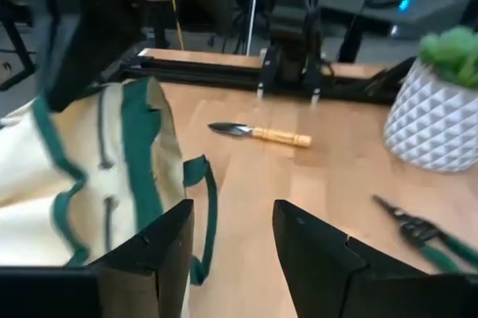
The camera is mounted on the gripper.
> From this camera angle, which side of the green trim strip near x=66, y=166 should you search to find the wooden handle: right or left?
Right
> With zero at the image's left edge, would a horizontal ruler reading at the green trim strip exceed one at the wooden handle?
No
